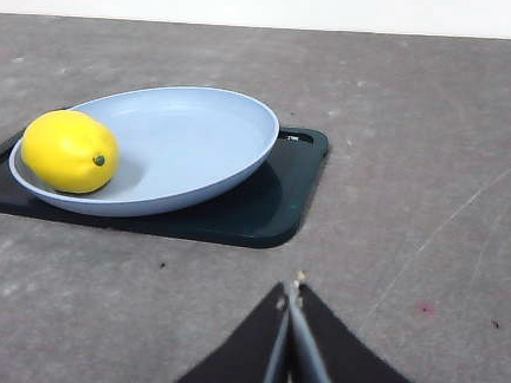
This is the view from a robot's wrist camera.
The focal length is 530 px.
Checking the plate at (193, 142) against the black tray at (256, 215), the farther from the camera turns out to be the plate.
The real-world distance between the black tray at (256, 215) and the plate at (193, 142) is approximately 11.8 cm.
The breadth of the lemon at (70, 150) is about 6.4 cm.
